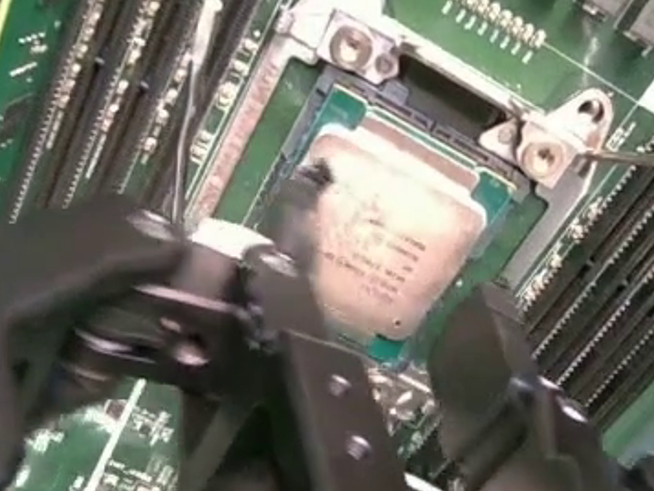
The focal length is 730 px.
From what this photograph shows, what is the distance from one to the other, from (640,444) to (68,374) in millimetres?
150

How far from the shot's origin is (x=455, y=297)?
0.573 ft

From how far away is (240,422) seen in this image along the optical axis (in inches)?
3.69

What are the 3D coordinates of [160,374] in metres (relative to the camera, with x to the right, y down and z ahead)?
(-0.024, 0.019, 0.103)

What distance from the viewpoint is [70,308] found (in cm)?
8.9

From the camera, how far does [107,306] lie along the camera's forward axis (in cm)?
9.9

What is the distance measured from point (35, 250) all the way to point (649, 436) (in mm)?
159

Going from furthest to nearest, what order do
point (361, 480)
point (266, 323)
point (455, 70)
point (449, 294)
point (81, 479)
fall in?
point (81, 479) > point (449, 294) > point (455, 70) > point (266, 323) > point (361, 480)

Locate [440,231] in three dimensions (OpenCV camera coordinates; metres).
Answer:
(0.025, -0.003, 0.160)

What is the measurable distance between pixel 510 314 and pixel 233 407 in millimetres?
67

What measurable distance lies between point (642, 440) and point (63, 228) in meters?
0.156

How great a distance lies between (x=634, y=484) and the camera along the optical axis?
0.109 m

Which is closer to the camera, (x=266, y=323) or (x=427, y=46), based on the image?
(x=266, y=323)

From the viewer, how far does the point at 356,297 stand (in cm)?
16.9

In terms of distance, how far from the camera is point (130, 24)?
152 mm

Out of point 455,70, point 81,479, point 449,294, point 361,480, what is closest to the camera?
point 361,480

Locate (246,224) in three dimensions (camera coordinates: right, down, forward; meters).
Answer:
(-0.019, -0.005, 0.169)

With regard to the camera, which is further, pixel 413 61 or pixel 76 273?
pixel 413 61

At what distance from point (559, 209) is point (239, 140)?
0.073 meters

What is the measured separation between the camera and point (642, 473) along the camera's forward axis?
11.1 centimetres

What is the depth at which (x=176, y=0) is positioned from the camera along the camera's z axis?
15.1cm
